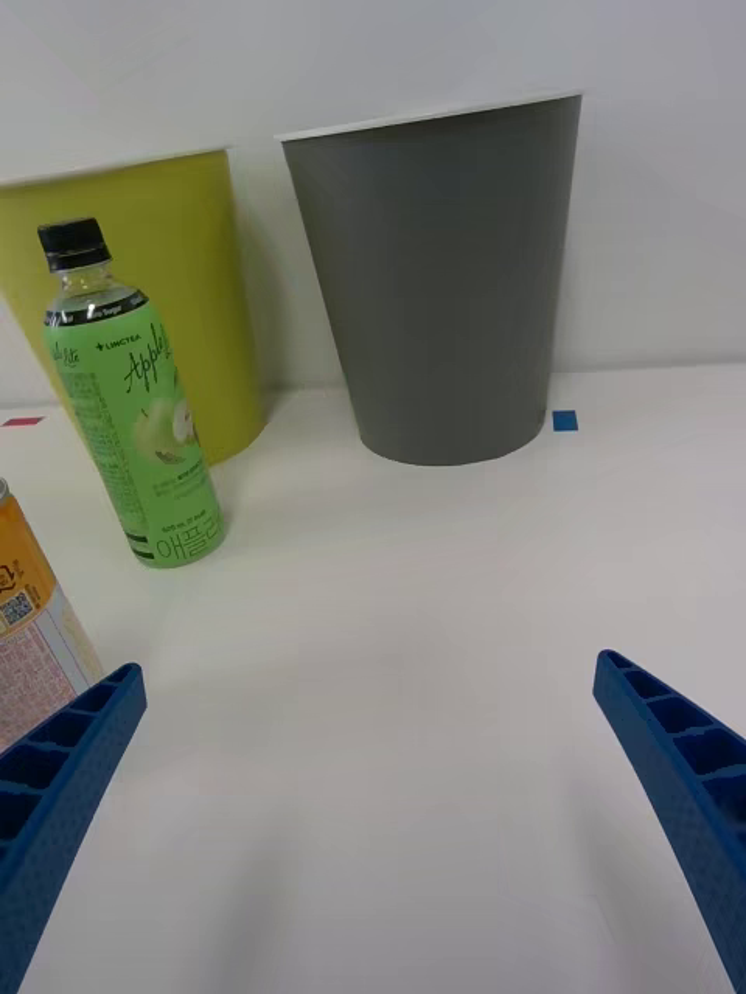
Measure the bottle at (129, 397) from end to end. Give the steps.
True span ≈ 20.3 cm
Opposite edges: (59, 224), (195, 557)
Apparent span = √((195 − 59)² + (557 − 224)²) = 360 px
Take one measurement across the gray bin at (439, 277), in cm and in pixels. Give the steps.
True span ≈ 22.4 cm
Opposite edges: (431, 119), (481, 459)
Apparent span = √((481 − 431)² + (459 − 119)²) = 344 px
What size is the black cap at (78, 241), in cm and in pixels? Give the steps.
True span ≈ 2.8 cm
Opposite edges: (45, 249), (101, 237)
Apparent span = √((101 − 45)² + (249 − 237)²) = 57 px
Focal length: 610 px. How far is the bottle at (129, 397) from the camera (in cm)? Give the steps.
Distance = focal length × true span / apparent span = 610 × 20.3 / 360 = 34.4 cm
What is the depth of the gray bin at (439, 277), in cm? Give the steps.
Distance = focal length × true span / apparent span = 610 × 22.4 / 344 = 39.7 cm
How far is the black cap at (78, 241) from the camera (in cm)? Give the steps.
Distance = focal length × true span / apparent span = 610 × 2.8 / 57 = 30.0 cm
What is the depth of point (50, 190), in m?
0.36
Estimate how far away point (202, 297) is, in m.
0.45
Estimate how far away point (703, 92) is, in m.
0.45
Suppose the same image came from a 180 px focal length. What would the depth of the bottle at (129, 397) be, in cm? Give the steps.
Distance = focal length × true span / apparent span = 180 × 20.3 / 360 = 10.2 cm
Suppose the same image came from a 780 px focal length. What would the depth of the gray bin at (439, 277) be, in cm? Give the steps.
Distance = focal length × true span / apparent span = 780 × 22.4 / 344 = 50.8 cm
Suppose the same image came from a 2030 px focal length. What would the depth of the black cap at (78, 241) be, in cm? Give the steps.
Distance = focal length × true span / apparent span = 2030 × 2.8 / 57 = 99.7 cm
